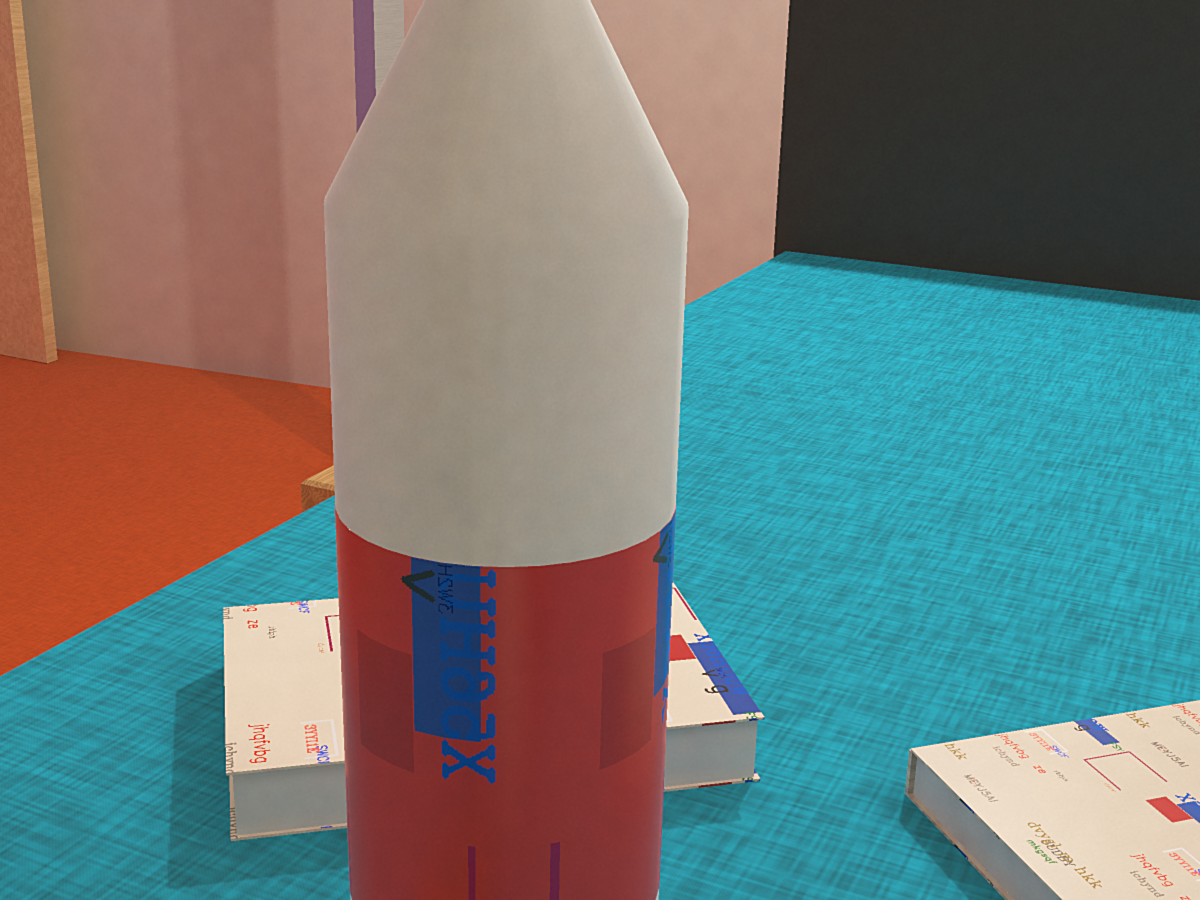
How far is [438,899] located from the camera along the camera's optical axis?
1.260ft

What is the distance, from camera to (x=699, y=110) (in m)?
2.741

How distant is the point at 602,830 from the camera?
385 mm

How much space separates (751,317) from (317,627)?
0.656 meters

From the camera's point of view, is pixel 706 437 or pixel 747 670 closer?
pixel 747 670

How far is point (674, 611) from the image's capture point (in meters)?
0.624

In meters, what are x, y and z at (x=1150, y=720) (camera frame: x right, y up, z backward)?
(0.206, -0.101, -0.563)

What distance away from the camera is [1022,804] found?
507mm

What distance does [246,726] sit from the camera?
1.735 ft

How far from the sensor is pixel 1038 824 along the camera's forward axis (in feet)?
1.628

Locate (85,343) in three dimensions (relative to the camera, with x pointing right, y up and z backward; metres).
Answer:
(-1.163, 0.241, -3.403)

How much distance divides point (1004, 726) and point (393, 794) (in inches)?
11.88

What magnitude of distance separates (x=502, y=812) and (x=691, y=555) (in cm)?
38.2

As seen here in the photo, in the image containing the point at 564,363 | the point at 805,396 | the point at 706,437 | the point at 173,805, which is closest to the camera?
the point at 564,363

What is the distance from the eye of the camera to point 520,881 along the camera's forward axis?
38.0 cm

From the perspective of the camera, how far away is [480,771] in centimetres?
36.8

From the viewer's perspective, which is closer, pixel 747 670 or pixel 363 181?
pixel 363 181

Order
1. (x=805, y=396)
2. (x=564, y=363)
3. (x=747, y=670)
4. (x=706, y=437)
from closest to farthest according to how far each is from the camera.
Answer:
(x=564, y=363), (x=747, y=670), (x=706, y=437), (x=805, y=396)

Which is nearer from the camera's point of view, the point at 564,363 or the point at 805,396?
the point at 564,363

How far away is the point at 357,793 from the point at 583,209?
0.552 feet

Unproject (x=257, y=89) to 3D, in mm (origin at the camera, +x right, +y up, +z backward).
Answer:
(-693, 730, -3048)

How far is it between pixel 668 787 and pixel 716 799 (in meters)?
0.018

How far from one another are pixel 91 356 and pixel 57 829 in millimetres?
3049
